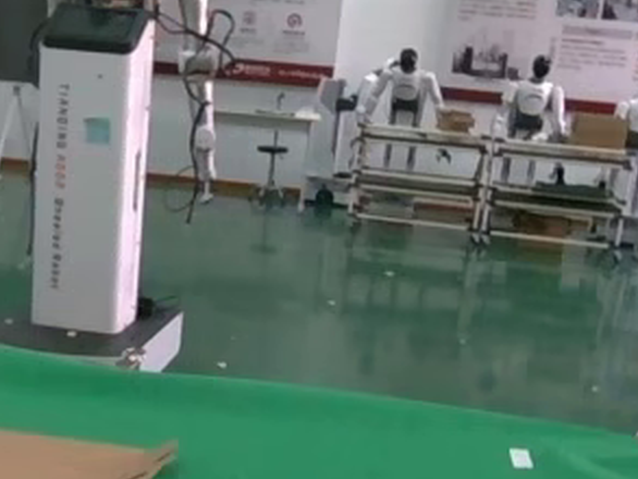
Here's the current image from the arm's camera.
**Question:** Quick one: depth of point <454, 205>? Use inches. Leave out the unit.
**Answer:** 264.1

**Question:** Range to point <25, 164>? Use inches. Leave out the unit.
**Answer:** 279.9

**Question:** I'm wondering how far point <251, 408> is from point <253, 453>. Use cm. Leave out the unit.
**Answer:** 9.6

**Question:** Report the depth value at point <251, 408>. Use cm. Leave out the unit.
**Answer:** 75.5

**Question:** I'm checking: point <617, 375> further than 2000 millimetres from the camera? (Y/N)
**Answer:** Y.

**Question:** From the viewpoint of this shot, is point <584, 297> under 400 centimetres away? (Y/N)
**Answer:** N.

